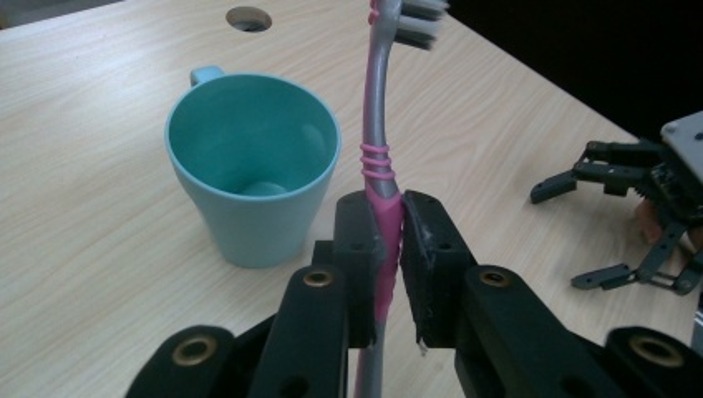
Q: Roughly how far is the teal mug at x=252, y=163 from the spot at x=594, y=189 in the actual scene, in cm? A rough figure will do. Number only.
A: 34
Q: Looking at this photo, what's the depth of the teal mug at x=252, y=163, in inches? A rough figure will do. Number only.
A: 10
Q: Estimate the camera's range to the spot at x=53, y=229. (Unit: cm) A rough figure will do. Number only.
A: 23
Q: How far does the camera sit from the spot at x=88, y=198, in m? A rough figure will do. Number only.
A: 0.25
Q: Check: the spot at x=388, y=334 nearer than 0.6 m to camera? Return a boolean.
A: true
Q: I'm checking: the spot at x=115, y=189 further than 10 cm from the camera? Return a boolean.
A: true
